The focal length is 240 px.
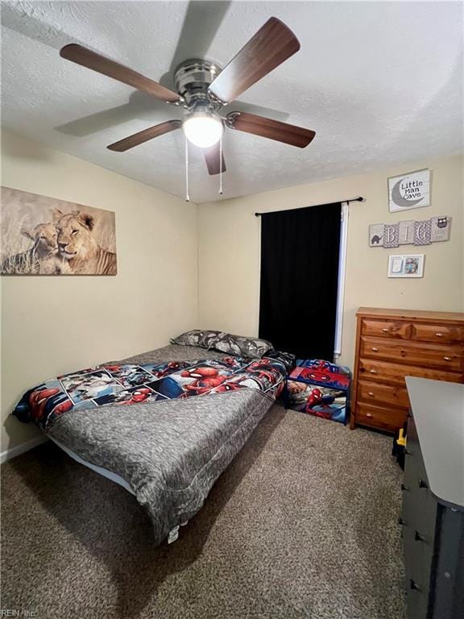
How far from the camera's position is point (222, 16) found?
100cm

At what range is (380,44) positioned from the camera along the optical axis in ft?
3.64

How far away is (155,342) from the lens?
311 cm

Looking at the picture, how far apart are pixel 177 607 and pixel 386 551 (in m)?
1.08

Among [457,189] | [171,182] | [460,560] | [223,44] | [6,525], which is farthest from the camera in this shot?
[171,182]

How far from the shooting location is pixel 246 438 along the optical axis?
1.76 m

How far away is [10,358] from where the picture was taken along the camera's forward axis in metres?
1.91

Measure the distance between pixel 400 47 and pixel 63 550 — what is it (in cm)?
304

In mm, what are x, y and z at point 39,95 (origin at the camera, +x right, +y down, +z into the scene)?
(-1182, -1311, 1457)

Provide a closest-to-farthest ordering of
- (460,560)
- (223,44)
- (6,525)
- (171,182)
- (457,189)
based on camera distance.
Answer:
(460,560) < (223,44) < (6,525) < (457,189) < (171,182)

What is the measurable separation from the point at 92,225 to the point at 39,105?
3.08 feet

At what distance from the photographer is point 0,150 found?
1776 millimetres

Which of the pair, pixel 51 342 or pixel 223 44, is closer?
pixel 223 44

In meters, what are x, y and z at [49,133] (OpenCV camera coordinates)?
(-1.41, -1.36, 1.83)

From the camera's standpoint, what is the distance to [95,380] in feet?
6.68

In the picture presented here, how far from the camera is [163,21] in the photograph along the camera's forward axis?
3.35ft

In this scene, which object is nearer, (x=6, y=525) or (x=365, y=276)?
(x=6, y=525)

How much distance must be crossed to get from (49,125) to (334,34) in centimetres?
192

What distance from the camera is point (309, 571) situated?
3.88 ft

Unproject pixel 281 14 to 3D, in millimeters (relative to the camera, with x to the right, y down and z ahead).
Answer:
(209, -1241, 1002)

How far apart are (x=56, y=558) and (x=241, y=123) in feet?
8.32

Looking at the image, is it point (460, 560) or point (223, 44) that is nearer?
point (460, 560)

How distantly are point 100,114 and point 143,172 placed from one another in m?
0.85
